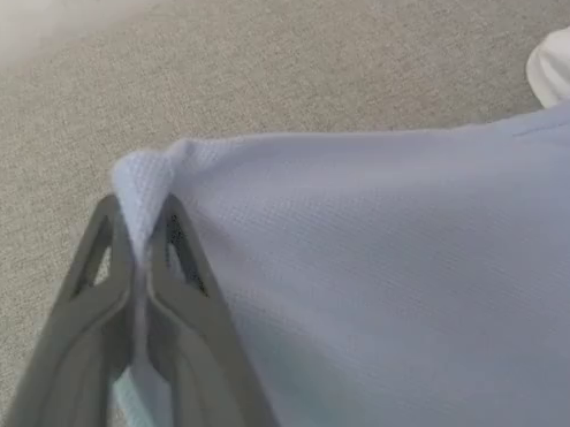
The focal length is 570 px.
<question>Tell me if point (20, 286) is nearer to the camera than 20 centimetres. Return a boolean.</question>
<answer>false</answer>
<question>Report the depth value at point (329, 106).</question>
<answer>28.5 centimetres</answer>
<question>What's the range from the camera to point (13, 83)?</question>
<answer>32.5 centimetres</answer>
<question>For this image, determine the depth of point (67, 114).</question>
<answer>30.5 centimetres</answer>
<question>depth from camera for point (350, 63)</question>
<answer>30.0 centimetres</answer>
